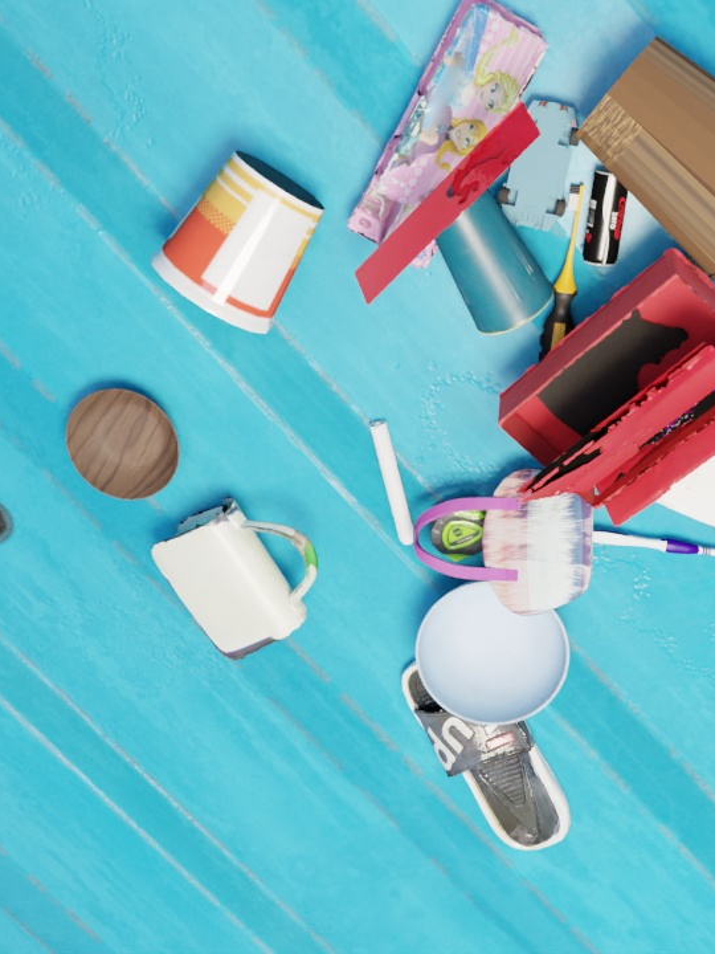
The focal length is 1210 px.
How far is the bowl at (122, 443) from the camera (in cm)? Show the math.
Edges: (65, 443), (179, 443)
Real size ~ 11.6 cm
Size in pixels = 179 - 65 = 114 px
Depth = focal length * real size / size in pixels = 1210 * 11.6 / 114 = 123.1 cm
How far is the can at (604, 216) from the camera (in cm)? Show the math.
Edges: (609, 171), (595, 265)
Real size ~ 8.4 cm
Size in pixels = sqrt((609 - 595)**2 + (265 - 171)**2) = 95 px
Depth = focal length * real size / size in pixels = 1210 * 8.4 / 95 = 107.0 cm
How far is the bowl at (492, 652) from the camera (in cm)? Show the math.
Edges: (414, 652), (570, 652)
Real size ~ 15.7 cm
Size in pixels = 570 - 414 = 156 px
Depth = focal length * real size / size in pixels = 1210 * 15.7 / 156 = 121.8 cm
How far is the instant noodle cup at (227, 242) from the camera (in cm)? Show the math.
Edges: (288, 178), (202, 309)
Real size ~ 14.1 cm
Size in pixels = sqrt((288 - 202)**2 + (309 - 178)**2) = 157 px
Depth = focal length * real size / size in pixels = 1210 * 14.1 / 157 = 108.7 cm
